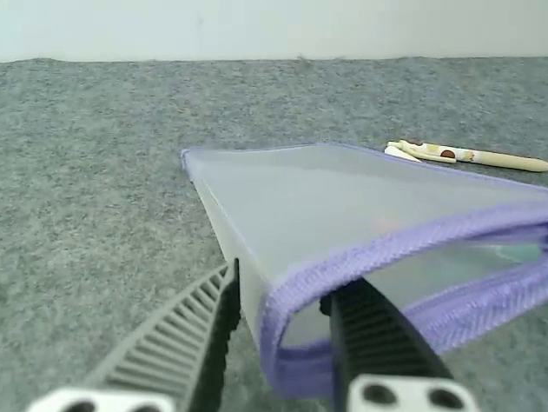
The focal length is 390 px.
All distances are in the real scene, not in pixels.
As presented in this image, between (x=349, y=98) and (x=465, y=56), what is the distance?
0.697ft

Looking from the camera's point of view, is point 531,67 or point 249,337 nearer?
point 249,337

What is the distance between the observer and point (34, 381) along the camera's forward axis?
0.188m

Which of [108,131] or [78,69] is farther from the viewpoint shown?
[78,69]

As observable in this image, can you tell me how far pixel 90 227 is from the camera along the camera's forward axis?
25.5 centimetres

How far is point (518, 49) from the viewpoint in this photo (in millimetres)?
517

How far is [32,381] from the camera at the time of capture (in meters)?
0.188

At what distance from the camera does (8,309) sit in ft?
0.691

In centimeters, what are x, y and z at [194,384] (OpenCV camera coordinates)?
(-1.6, 3.5, 7.7)

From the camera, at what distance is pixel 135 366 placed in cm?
8.1

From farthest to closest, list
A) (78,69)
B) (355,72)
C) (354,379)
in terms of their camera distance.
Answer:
(355,72), (78,69), (354,379)

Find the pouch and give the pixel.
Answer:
(342, 205)

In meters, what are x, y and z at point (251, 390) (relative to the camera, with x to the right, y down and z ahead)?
(-0.011, 0.092, 0.196)

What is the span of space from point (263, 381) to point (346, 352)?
5.08 inches

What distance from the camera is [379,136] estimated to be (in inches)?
14.22

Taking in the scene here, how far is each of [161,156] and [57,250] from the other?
0.350ft

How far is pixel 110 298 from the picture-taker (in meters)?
0.222

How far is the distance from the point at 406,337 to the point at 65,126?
1.067 ft
